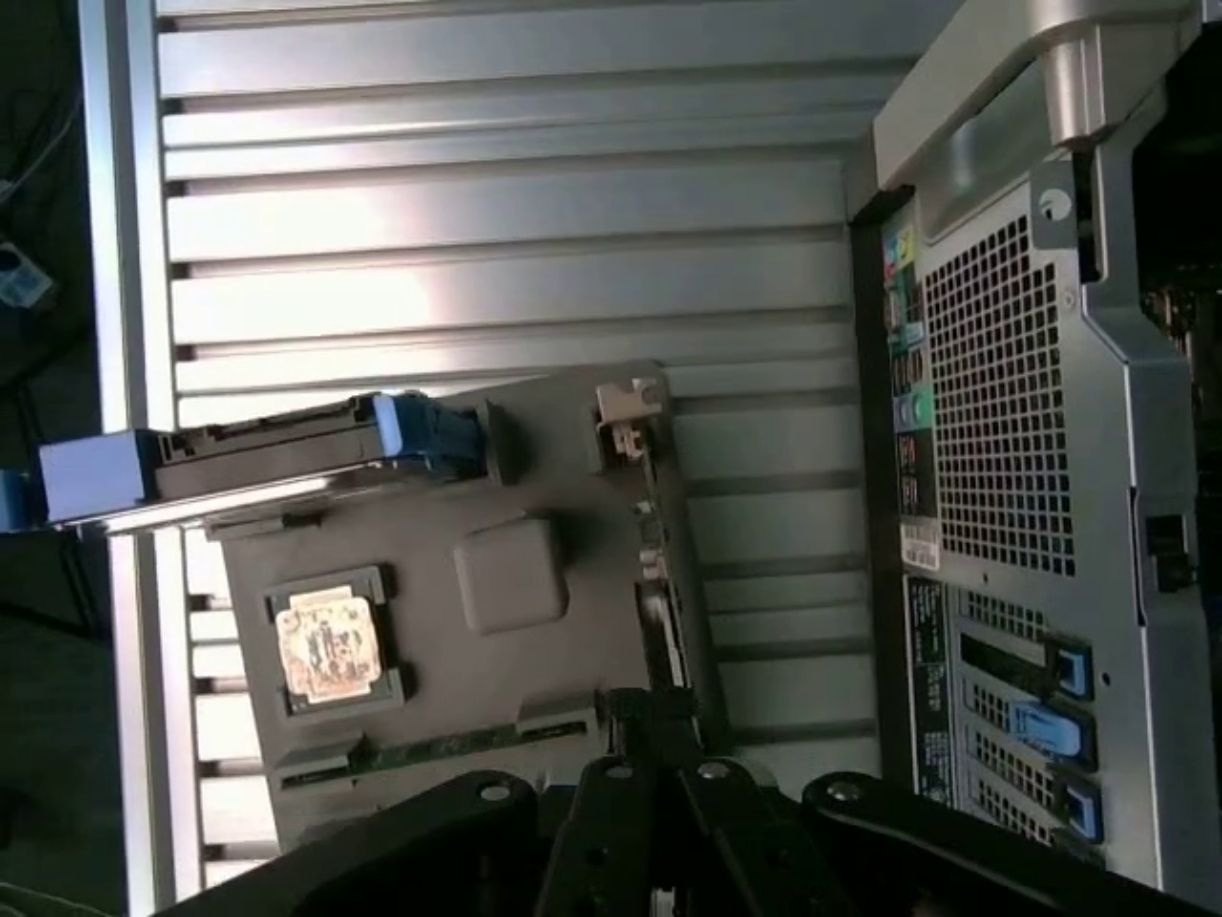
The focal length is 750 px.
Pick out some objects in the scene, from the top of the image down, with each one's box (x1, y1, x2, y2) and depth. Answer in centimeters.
- silver desktop computer case: [850, 0, 1222, 907], 23.3 cm
- black and blue bracket: [34, 394, 487, 525], 19.6 cm

